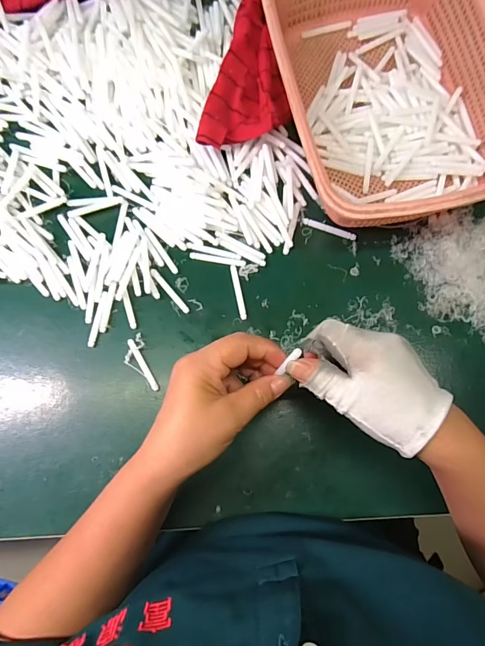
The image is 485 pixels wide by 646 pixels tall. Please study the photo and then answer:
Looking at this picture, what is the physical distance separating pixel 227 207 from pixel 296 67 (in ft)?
0.607

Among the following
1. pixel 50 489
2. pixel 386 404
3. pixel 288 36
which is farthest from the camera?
pixel 288 36

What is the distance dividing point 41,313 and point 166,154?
0.705 feet

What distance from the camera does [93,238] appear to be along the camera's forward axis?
0.426 m

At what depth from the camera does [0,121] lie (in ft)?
1.514

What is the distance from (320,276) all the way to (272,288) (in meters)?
0.053

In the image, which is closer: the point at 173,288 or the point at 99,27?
the point at 173,288

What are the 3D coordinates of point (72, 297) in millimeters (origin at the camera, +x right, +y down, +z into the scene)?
(-174, -22, 413)

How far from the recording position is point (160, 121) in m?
0.449

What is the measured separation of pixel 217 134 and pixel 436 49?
271mm

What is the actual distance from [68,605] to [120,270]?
11.78 inches

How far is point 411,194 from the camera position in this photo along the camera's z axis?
414mm

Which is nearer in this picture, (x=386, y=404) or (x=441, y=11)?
(x=386, y=404)

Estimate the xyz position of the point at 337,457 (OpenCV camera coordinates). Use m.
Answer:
(0.096, 0.137, 0.363)

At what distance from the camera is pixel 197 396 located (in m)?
0.268

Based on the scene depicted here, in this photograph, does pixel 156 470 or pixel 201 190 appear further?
pixel 201 190

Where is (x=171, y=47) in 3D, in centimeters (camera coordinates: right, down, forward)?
(-7.4, -29.3, 45.9)

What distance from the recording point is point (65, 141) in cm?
45.4

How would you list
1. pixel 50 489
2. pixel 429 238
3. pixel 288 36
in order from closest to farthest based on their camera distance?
1. pixel 50 489
2. pixel 429 238
3. pixel 288 36

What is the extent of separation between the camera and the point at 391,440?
0.851ft

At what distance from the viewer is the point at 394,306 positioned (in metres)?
0.395

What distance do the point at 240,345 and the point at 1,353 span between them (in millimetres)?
274

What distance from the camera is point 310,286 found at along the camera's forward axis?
40.7 cm
